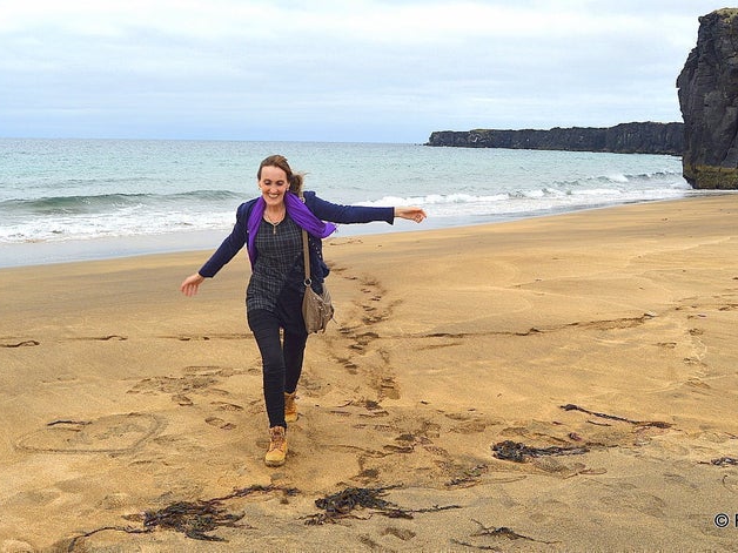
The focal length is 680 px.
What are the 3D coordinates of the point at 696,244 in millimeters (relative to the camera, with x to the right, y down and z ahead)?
(5147, -499, 10878)

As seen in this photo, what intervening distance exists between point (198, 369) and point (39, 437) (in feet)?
4.54

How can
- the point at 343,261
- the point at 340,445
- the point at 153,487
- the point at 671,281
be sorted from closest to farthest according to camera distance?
the point at 153,487 < the point at 340,445 < the point at 671,281 < the point at 343,261

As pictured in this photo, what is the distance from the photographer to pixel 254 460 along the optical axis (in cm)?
350

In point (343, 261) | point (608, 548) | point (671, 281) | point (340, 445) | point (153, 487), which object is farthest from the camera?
point (343, 261)

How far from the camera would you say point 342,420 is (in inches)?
161

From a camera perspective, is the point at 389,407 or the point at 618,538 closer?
the point at 618,538

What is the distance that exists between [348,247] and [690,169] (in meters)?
30.1

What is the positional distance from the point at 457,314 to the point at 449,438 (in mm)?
2852

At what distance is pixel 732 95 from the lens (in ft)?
108

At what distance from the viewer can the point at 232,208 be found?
77.5 feet

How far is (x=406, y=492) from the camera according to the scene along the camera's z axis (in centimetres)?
309

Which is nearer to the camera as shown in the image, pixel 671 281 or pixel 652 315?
pixel 652 315

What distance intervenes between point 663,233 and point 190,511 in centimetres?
1249

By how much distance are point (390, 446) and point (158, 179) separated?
35132mm

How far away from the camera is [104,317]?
21.5ft

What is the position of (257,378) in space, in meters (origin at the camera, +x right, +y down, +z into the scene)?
(-0.79, 0.73, 4.85)

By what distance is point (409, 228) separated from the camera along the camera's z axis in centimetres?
1748

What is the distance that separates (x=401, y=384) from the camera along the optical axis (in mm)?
4783

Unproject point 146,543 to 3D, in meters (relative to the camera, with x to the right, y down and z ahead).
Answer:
(-0.87, 1.04, 2.65)

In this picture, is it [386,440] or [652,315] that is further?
[652,315]

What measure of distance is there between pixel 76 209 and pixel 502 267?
1738cm

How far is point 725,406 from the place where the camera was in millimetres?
4181
